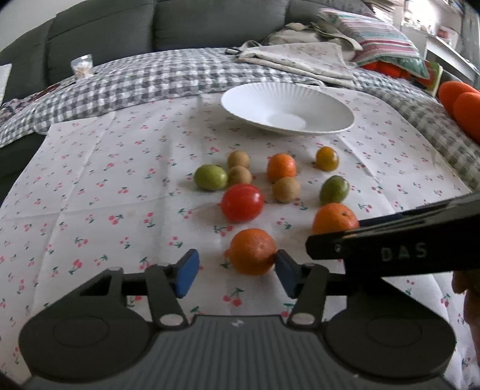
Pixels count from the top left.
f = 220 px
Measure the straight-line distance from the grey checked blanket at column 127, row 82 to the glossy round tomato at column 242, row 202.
approximately 42.2 cm
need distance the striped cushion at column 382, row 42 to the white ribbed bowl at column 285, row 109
approximately 53.4 cm
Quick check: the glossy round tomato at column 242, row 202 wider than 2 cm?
yes
